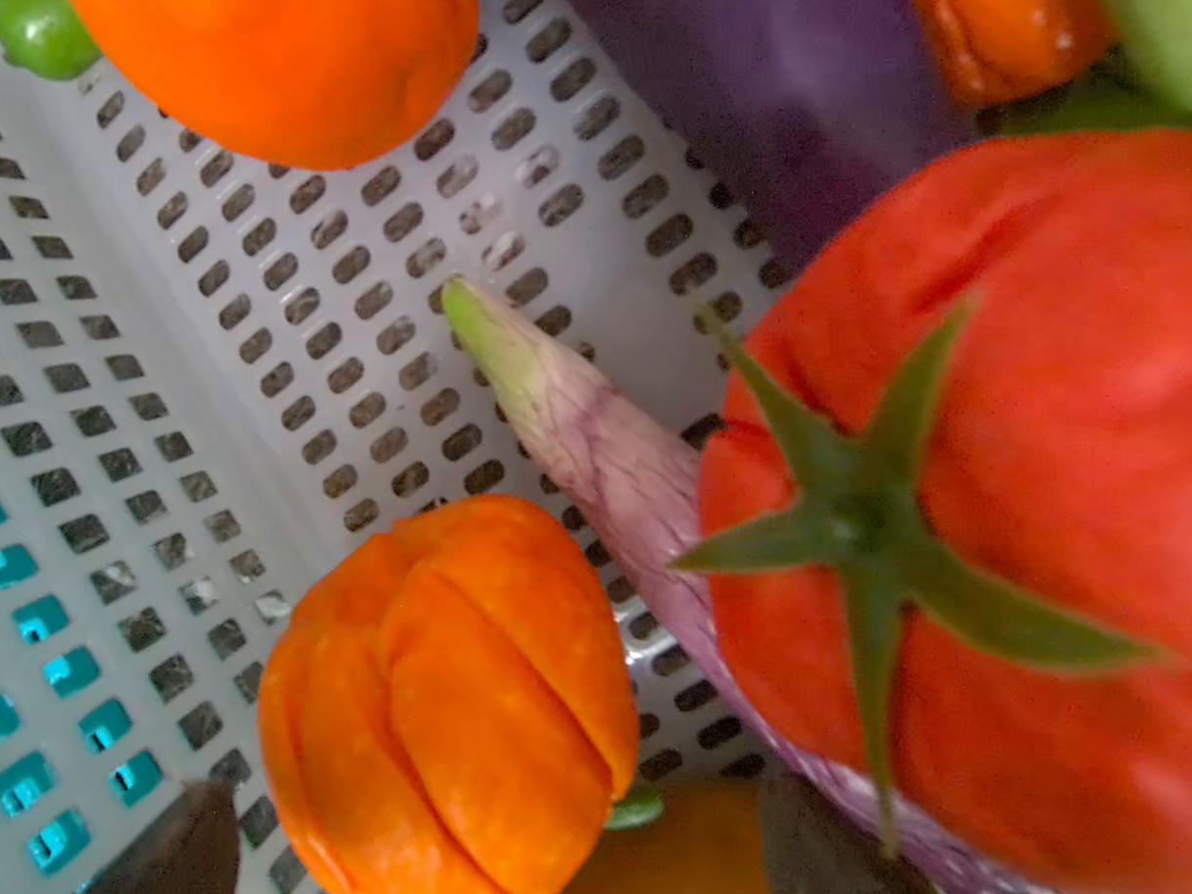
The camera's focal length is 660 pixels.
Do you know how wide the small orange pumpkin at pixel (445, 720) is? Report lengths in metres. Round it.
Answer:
0.06 metres
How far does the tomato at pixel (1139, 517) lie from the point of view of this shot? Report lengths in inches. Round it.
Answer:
2 inches
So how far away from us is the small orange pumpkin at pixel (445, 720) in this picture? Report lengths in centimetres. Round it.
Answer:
9 centimetres
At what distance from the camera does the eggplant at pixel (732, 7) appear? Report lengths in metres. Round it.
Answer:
0.10 metres
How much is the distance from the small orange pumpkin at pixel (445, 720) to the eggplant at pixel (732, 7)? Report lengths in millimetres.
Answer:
107 millimetres
